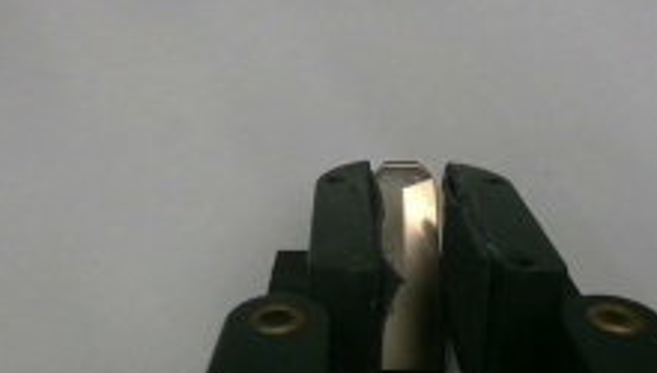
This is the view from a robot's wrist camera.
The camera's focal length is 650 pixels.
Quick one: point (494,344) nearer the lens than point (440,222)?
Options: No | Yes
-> Yes
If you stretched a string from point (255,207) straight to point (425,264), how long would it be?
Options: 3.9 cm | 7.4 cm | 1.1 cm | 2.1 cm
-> 3.9 cm
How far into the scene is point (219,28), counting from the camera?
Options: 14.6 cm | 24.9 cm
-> 14.6 cm
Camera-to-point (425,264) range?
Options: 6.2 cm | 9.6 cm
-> 9.6 cm
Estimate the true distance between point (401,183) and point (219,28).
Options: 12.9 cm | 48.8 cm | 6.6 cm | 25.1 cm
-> 6.6 cm
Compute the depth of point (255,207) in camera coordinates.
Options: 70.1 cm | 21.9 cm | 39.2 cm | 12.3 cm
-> 12.3 cm
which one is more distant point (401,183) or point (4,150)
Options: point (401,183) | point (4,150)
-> point (4,150)
